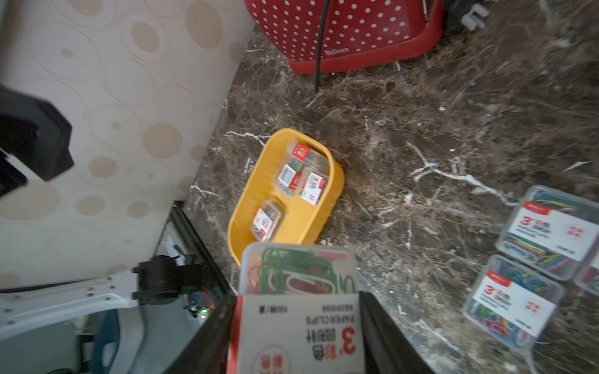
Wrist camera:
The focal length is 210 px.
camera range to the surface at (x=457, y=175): 0.262m.
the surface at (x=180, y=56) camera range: 0.582m.
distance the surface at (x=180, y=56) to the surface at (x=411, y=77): 0.595m.
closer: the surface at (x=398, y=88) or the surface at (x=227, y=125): The surface at (x=398, y=88).
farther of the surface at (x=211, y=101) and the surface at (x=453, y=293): The surface at (x=211, y=101).
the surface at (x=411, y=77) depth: 0.317m.
